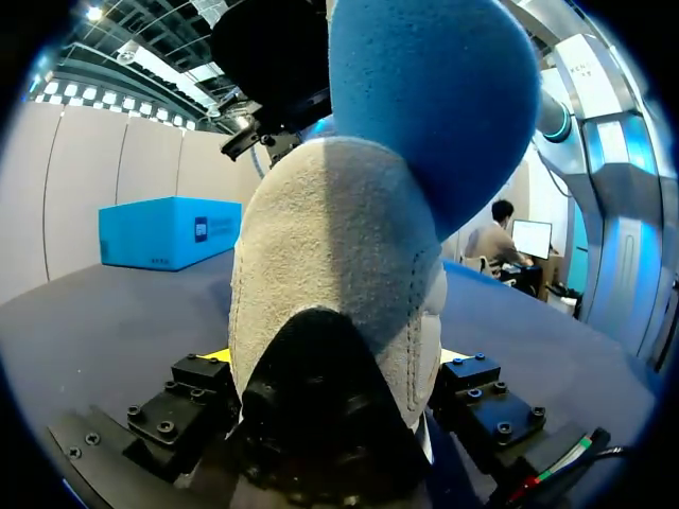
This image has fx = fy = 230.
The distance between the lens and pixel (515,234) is 1.98 meters.
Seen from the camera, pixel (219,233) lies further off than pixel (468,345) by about 0.36 meters.
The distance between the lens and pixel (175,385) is 0.06 meters.
